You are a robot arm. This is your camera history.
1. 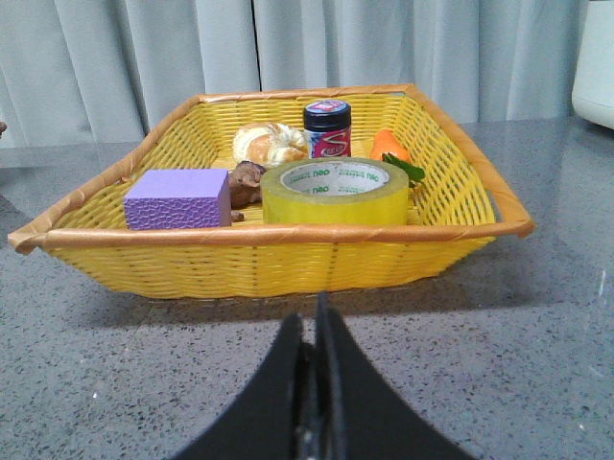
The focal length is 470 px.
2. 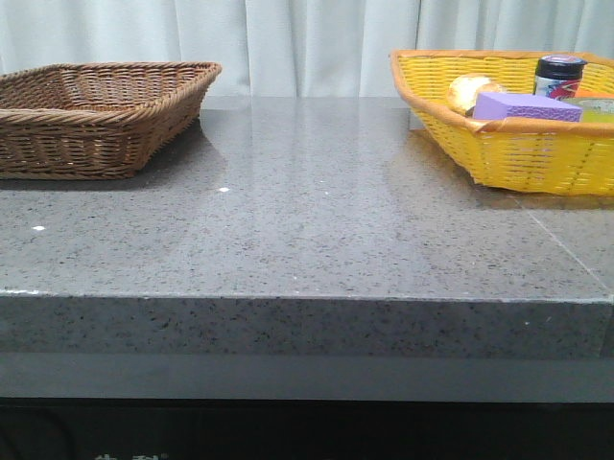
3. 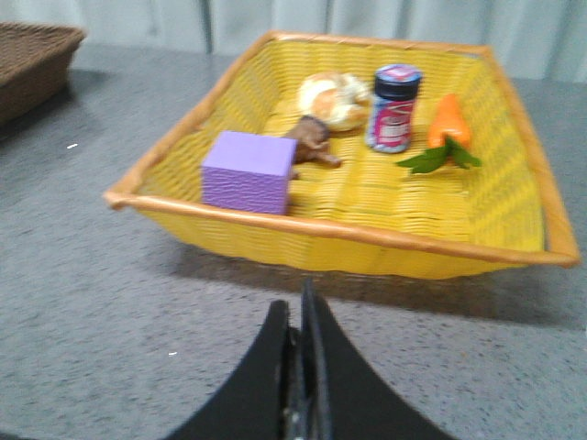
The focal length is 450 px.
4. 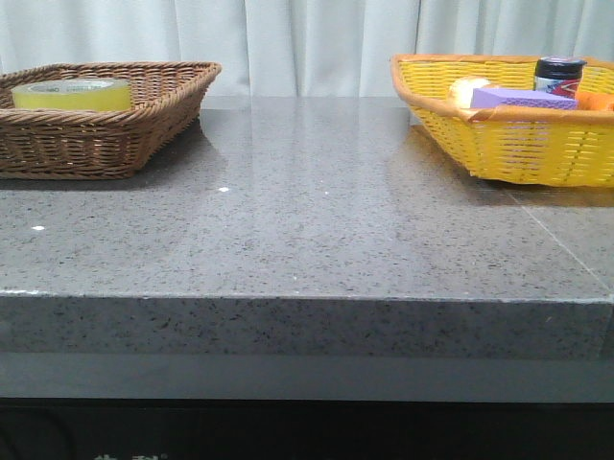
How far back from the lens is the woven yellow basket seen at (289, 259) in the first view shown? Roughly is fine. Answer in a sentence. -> The camera is 276 mm from the woven yellow basket seen at (289, 259) in the first view shown.
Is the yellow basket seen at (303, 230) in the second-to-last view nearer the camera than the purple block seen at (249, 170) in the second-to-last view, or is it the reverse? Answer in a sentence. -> The yellow basket is nearer.
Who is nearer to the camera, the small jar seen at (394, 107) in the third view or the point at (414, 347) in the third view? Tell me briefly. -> Looks like the point at (414, 347) in the third view.
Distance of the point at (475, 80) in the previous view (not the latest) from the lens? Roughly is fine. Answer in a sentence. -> The point at (475, 80) in the previous view (not the latest) sits about 516 mm away.
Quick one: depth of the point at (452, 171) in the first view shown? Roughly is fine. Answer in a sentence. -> It's roughly 369 mm from the lens.
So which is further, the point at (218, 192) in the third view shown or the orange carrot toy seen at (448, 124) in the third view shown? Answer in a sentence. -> It would be the orange carrot toy seen at (448, 124) in the third view shown.
